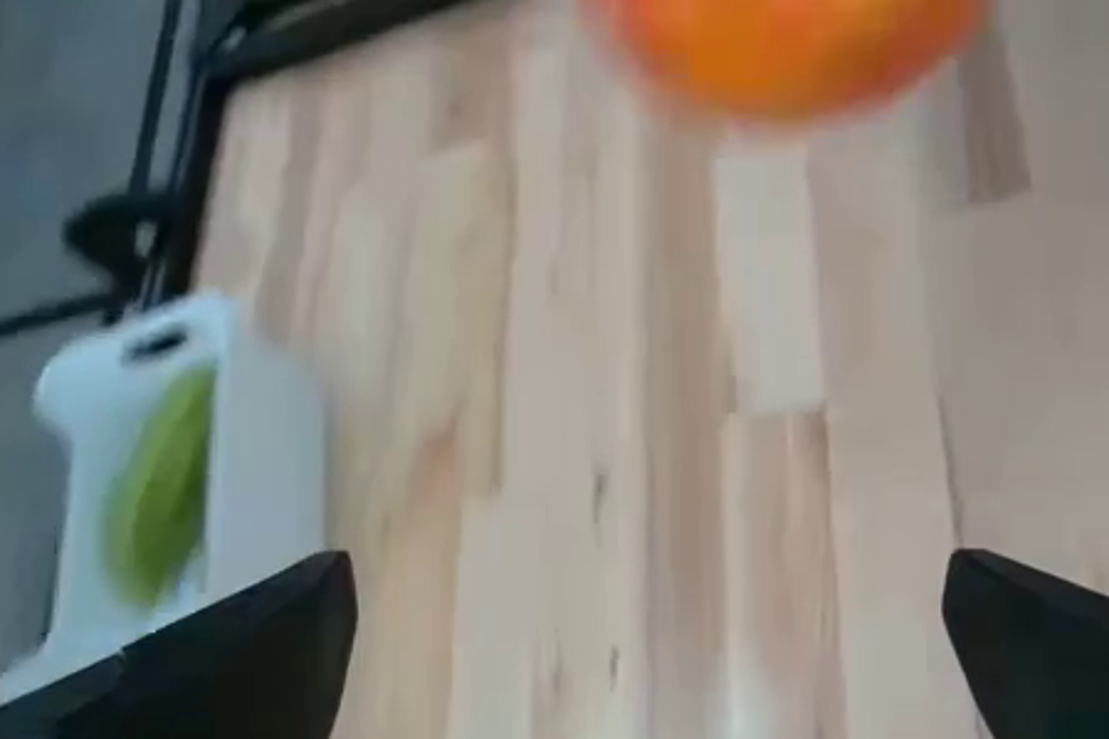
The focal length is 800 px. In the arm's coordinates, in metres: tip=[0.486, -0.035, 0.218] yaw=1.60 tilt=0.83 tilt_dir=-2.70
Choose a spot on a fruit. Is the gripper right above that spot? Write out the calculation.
Fruit: pixel (161, 485)
Where the gripper would land: (849, 715)
Error right in the picture ≈ -0.331 m
Error up in the picture ≈ 0.125 m
Picture right, in the arm's axes = (cos(yaw), sin(yaw)) = (cos(1.60), sin(1.60)) = (-0.029, 1.000)
Picture up, in the arm's axes = (-sin(yaw), cos(yaw)) = (-1.000, -0.029)
Move = error right · picture right + error up · picture up = -0.331 · (-0.029, 1.000) + 0.125 · (-1.000, -0.029) = (-0.115, -0.335) m
New position = tip + move = (0.486, -0.035) + (-0.115, -0.335) = (0.371, -0.370) m
Distance to move = √((-0.115)² + (-0.335)²) = 0.354 m
Lined up (within 0.02 m)? 0.354 ≥ 0.02, so no
